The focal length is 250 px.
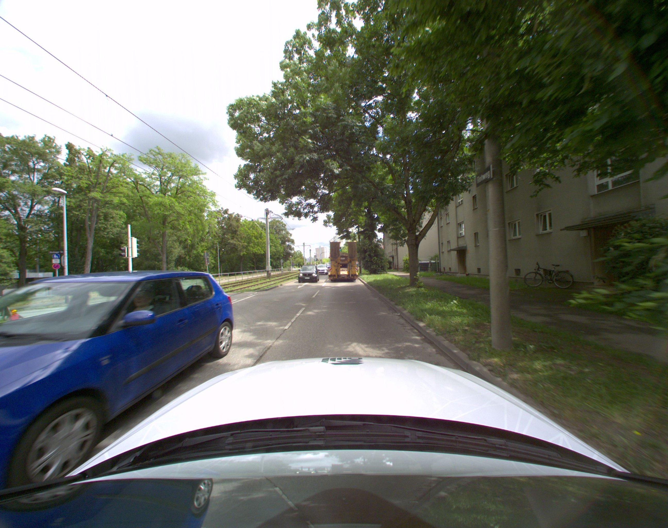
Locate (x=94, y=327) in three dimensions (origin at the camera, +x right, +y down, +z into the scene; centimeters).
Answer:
(-219, 58, 225)

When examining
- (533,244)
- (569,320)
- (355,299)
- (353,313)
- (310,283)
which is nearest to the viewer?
(569,320)

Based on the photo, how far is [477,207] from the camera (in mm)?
18432

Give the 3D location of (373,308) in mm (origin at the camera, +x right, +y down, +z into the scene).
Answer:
(1229, 1570, 8725)

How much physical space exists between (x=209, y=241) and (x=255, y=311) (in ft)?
122

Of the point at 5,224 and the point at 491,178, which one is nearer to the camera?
the point at 491,178

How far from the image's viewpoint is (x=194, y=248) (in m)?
39.7

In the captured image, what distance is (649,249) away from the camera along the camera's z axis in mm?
1918

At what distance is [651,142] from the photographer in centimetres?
208

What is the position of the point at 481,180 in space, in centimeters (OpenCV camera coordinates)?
(230, -131, 403)

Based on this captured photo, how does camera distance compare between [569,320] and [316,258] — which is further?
[316,258]

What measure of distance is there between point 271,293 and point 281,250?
2634 inches

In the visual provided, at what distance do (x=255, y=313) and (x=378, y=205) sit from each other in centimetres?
621

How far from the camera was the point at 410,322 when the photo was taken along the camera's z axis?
20.9 feet

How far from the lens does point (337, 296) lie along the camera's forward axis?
12.0 metres

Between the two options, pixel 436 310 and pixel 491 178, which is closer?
pixel 491 178

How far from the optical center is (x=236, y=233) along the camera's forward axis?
44009 mm

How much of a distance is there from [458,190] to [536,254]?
995cm

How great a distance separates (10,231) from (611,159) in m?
35.8

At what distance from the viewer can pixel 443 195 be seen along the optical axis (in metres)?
5.74

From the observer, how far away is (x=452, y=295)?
9.15m

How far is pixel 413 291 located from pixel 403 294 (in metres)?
0.70

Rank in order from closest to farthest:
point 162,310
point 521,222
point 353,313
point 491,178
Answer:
point 162,310
point 491,178
point 353,313
point 521,222
